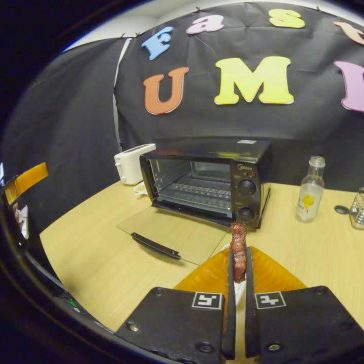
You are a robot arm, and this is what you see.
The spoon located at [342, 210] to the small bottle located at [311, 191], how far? about 20.2 centimeters
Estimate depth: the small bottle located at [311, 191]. about 29.9 centimeters
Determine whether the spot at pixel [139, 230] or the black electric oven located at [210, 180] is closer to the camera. the spot at pixel [139, 230]
